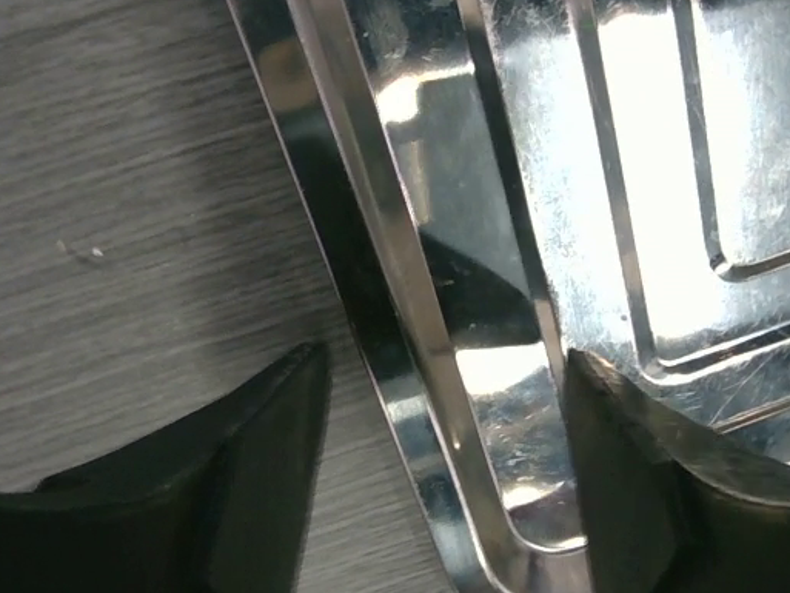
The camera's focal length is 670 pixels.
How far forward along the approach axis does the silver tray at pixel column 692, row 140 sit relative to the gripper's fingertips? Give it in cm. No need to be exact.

About 3 cm.

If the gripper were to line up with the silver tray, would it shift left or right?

Right.

